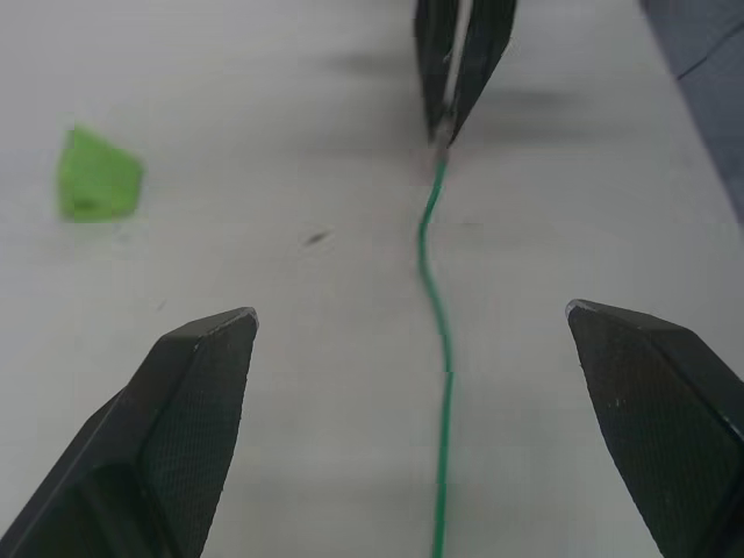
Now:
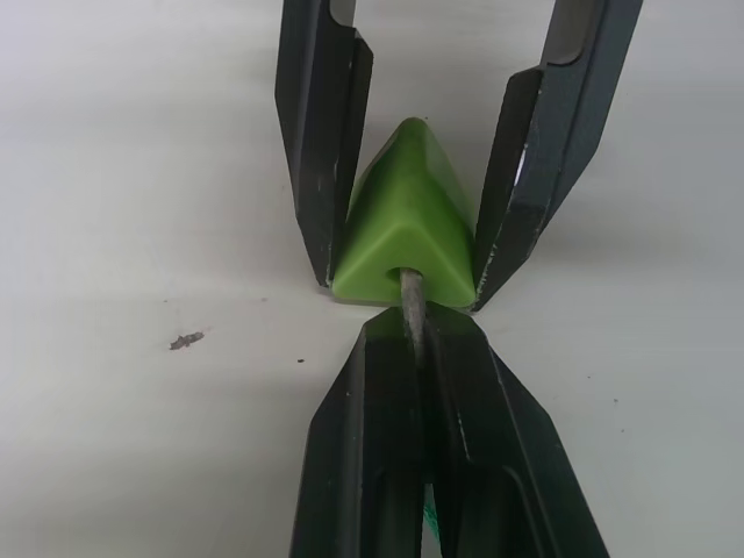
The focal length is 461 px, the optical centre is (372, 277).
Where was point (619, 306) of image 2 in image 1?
[572, 191]
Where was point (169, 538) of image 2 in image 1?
[339, 306]
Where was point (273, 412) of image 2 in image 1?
[384, 251]
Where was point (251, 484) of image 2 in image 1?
[377, 281]
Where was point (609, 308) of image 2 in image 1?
[566, 192]
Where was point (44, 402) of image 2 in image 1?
[263, 256]
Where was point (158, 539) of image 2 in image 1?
[334, 307]
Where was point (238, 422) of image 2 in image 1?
[366, 256]
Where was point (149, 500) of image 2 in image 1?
[326, 292]
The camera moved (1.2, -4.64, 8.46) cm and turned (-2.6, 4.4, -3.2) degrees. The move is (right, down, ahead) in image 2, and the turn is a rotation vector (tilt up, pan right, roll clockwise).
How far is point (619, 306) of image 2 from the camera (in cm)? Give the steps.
Match in image 1: (572, 191)
Lens distortion: small
With the camera's turn undone = (572, 191) rotated by (2.6, -4.4, 3.2) degrees = (538, 182)
Shift in y = 182 − 306 = -124 px
Pixels from centre = 182 − 277 = -95 px
Depth = (focal length × move down − pixels from centre × move ahead) ÷ shift = (461 × (-4.64) − (-95) × 8.46) ÷ (-124) = (-2139.04 − (-803.7)) ÷ (-124) = -1335.34 ÷ (-124) = 10.8 cm
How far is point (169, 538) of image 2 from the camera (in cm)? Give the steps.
Match in image 1: (339, 306)
Lens distortion: small
With the camera's turn undone = (339, 306) rotated by (2.6, -4.4, 3.2) degrees = (302, 282)
Shift in y = 282 − 538 = -256 px
Pixels from centre = 282 − 277 = 5 px
Depth = (focal length × move down − pixels from centre × move ahead) ÷ shift = (461 × (-4.64) − 5 × 8.46) ÷ (-256) = (-2139.04 − 42.3) ÷ (-256) = -2181.34 ÷ (-256) = 8.5 cm
